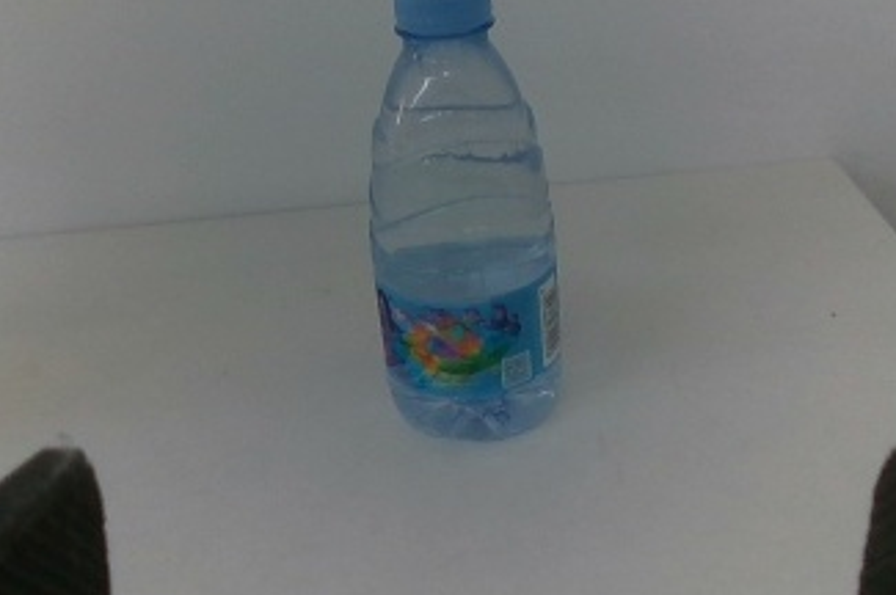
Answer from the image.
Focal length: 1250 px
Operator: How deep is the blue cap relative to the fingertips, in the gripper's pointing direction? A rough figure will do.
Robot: approx. 29 cm
